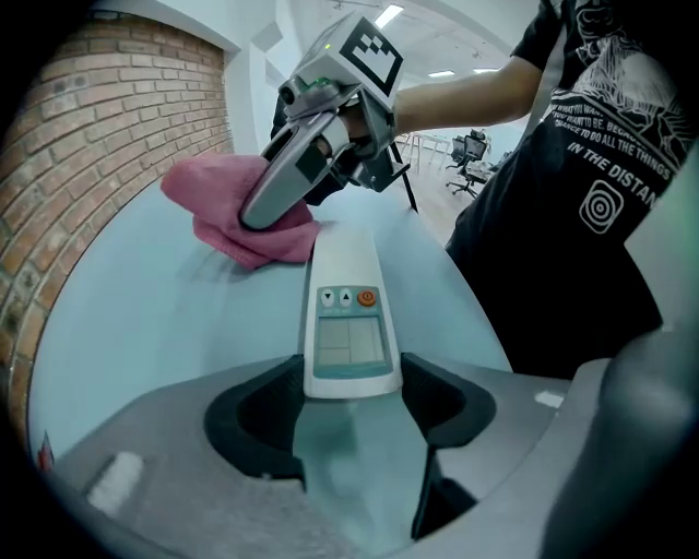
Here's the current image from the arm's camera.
The distance from the camera to the surface at (336,288) is 0.111 m.
Looking through the camera, the remote control located at (346,328) is about 0.097 m away.
Compared with the surface at (351,297), the surface at (402,300) is farther from the lens by 0.027 m.
The image puts the surface at (277,383) at a depth of 0.059 m.
The real-world distance between the surface at (336,288) and the remote control located at (346,328) is approximately 0.028 m.
